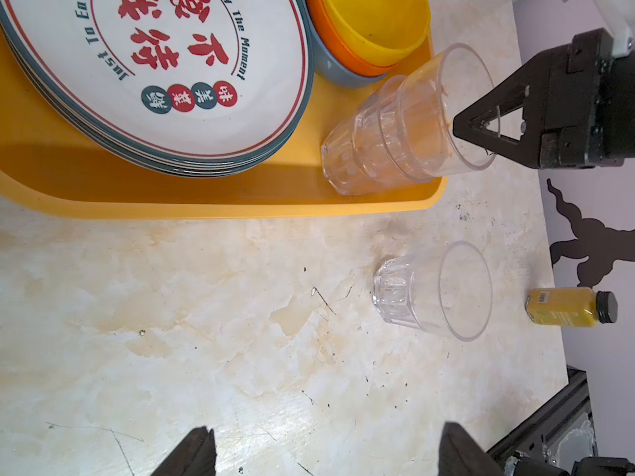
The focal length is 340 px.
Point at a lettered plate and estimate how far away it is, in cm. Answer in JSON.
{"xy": [166, 49], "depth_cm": 23.4}
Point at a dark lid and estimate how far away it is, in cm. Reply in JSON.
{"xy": [605, 298], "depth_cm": 47.6}
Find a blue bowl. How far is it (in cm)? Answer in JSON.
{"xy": [329, 66], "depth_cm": 30.7}
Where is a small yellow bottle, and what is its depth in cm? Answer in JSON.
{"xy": [574, 307], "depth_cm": 49.6}
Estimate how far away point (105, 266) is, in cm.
22.5
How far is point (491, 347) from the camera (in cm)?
48.4
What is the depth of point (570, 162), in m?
0.20
